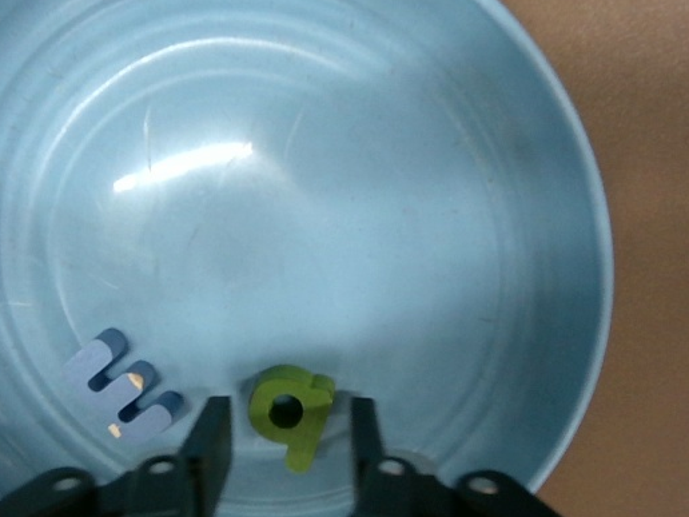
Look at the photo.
The surface at (350, 368) vs the surface at (545, 476), which is nearer the lens? Answer in a sentence.
Answer: Looking at the surface at (350, 368) and the surface at (545, 476), the camera sits closer to the surface at (545, 476).
Estimate depth: the surface at (115, 207). Measure in mm. Answer in a sentence.
Answer: The surface at (115, 207) lies at roughly 153 mm from the camera.
What's the spatial distance between the surface at (115, 207) and the surface at (545, 476)? Measure in mm. Answer in a sentence.
Answer: The actual distance between the surface at (115, 207) and the surface at (545, 476) is close to 142 mm.
i need the depth for the surface at (262, 406)
Measure in mm. Answer in a sentence.
Answer: The distance between the lens and the surface at (262, 406) is 157 mm.
What's the depth to the surface at (406, 339)? Measure in mm. Answer in a sentence.
Answer: The camera's distance to the surface at (406, 339) comes out to 156 mm.
distance camera the surface at (582, 426)
Measure in mm. Answer in a sentence.
Answer: Looking through the camera, the surface at (582, 426) is about 165 mm away.
Let me know whether the surface at (7, 350) is farther from the camera than 300 mm. (Y/N)
Answer: N
